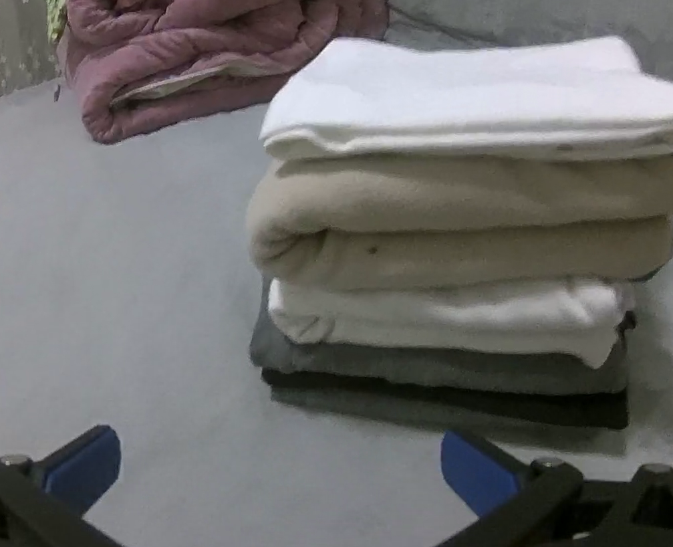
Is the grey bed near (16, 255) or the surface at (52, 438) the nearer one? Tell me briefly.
Looks like the surface at (52, 438).

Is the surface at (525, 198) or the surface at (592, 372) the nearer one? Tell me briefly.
Looks like the surface at (525, 198).

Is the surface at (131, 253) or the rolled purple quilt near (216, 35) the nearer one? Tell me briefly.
Looks like the surface at (131, 253).

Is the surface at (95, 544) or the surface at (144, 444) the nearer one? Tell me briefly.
Looks like the surface at (95, 544).

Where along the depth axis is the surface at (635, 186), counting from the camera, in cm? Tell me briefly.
I'd estimate 16.5 cm.

